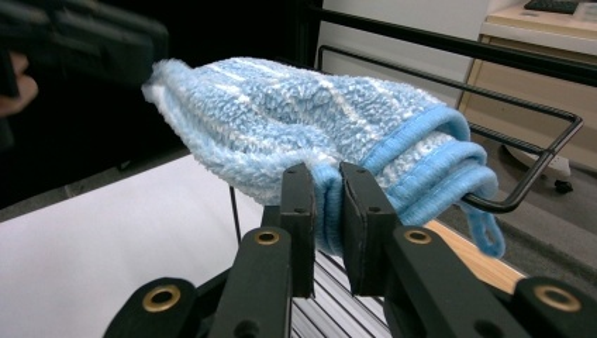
1. Does the surface at (328, 273) or the surface at (351, 247) sit farther from the camera?
Of the surface at (328, 273) and the surface at (351, 247), the one with the larger depth is the surface at (328, 273).
2. Report the depth difference of the surface at (413, 65) with respect to the surface at (413, 207).
The depth of the surface at (413, 65) exceeds that of the surface at (413, 207) by 126.3 centimeters.
3. The surface at (344, 159): less than 20 centimeters from camera? True or false?
true
